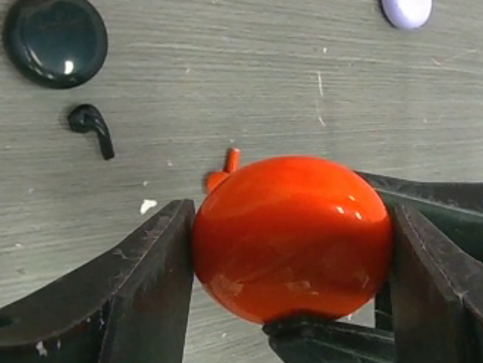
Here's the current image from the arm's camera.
<question>Give your best guess for how wide the orange disc located at (292, 231) is. Give it in centimetres.</question>
<answer>Approx. 4.5 cm</answer>
<question>How far off is the orange disc located at (292, 231) from whoever took this picture? Give it in centimetres.</question>
<answer>Approx. 12.4 cm</answer>
